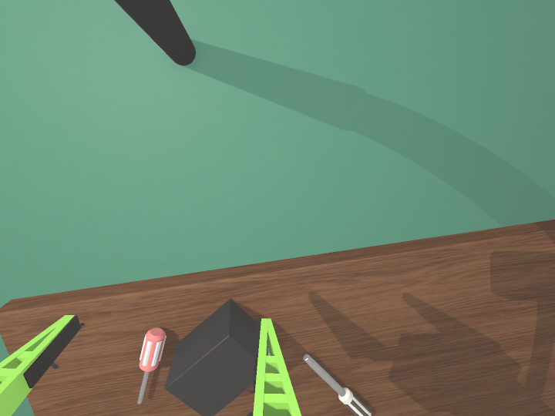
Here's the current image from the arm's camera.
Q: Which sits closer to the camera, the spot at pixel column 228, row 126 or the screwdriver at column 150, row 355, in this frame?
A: The screwdriver at column 150, row 355.
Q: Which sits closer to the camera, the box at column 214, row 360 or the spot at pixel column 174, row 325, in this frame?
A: The box at column 214, row 360.
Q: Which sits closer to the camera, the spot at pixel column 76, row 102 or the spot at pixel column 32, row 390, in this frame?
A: The spot at pixel column 32, row 390.
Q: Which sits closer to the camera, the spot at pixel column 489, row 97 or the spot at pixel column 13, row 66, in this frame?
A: The spot at pixel column 13, row 66.
